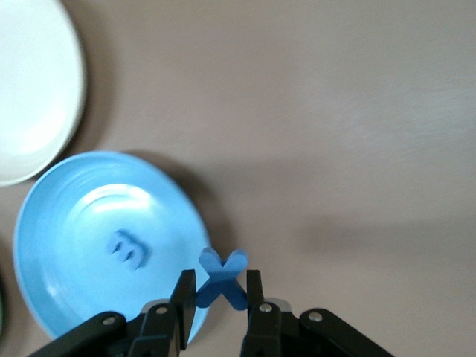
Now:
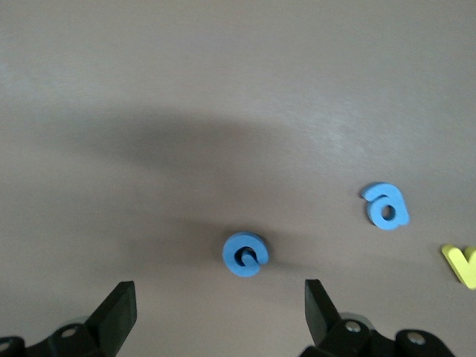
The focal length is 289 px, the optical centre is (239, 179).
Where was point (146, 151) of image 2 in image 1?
out of view
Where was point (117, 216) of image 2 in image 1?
out of view
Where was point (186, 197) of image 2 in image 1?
out of view
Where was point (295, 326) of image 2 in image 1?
out of view
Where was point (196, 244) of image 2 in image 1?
out of view
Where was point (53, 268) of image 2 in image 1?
[455, 312]
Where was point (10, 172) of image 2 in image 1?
[387, 227]
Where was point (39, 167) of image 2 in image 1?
[418, 213]
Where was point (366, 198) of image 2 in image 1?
out of view
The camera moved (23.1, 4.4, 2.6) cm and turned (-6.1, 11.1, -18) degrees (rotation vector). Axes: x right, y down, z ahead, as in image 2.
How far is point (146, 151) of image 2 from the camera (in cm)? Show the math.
Match in image 1: out of view, so can't triangulate
Depth by eye ≈ 20.7 cm
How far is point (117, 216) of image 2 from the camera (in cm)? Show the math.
Match in image 1: out of view, so can't triangulate
Depth by eye ≈ 21.6 cm
